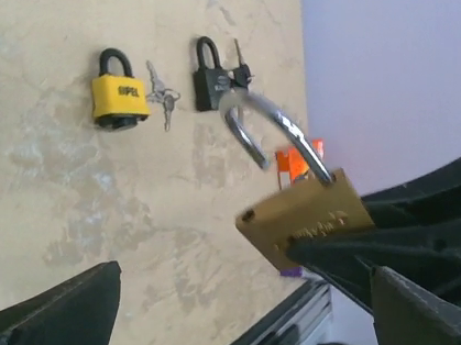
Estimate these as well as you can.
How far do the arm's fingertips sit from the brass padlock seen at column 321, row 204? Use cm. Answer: about 8.5 cm
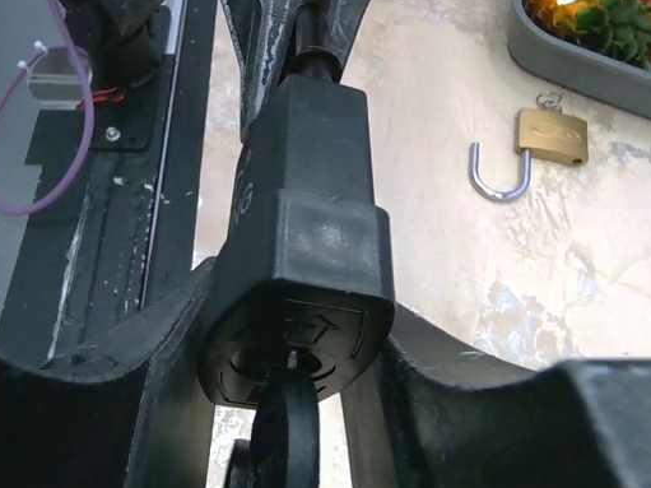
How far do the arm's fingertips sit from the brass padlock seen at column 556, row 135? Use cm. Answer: about 44.1 cm
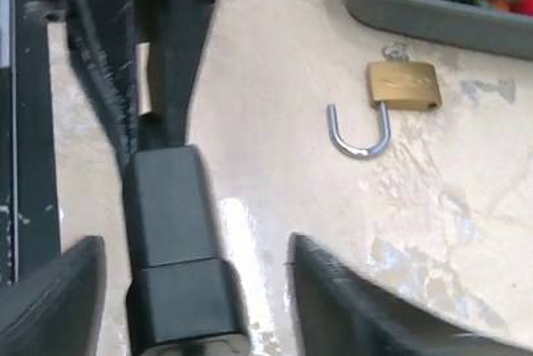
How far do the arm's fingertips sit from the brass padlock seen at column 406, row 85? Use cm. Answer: about 42.6 cm
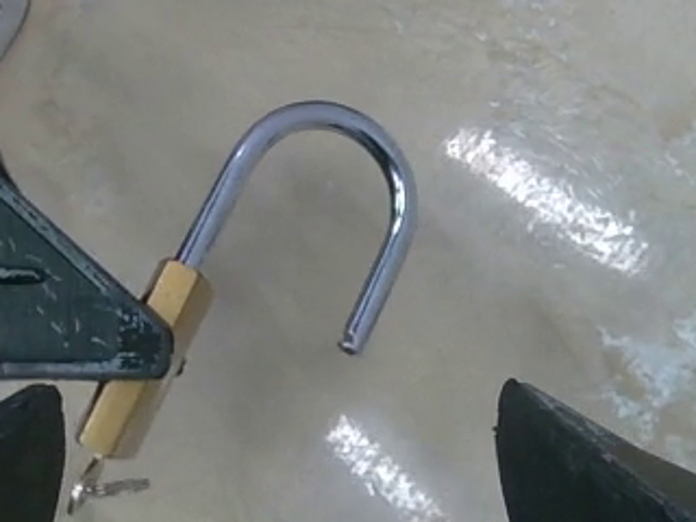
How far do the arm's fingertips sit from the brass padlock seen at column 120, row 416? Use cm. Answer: about 6.7 cm
